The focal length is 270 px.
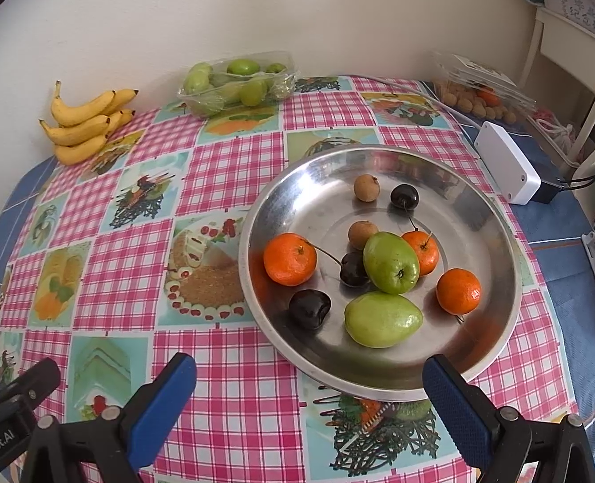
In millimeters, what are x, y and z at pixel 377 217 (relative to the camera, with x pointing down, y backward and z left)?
(-24, -251, -76)

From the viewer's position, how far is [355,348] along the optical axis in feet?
0.604

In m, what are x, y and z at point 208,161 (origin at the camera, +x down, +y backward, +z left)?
(-0.104, -0.325, 0.113)

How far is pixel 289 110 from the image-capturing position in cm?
37.4

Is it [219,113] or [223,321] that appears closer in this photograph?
[223,321]

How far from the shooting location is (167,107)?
457mm

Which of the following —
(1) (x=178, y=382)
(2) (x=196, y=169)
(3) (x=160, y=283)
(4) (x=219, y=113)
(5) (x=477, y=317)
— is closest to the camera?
(1) (x=178, y=382)

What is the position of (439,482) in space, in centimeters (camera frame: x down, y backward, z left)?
(16.8, -11.6, -10.2)

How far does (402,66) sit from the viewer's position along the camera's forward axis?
1.388 ft

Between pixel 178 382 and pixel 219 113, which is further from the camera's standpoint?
pixel 219 113

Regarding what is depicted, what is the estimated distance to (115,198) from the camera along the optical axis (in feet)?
1.035

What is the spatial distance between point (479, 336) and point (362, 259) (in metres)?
0.112

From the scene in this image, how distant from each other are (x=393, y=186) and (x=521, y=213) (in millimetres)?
169

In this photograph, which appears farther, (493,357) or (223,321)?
(223,321)

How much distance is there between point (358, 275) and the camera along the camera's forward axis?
19.8 cm

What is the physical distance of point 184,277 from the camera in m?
0.234

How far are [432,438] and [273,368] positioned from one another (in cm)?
13.0

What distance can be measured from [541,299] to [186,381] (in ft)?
0.979

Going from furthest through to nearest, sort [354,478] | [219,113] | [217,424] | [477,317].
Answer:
[219,113] → [477,317] → [217,424] → [354,478]

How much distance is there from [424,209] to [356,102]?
0.227m

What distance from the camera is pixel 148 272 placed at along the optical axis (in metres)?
0.242

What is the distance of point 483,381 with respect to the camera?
0.509 ft
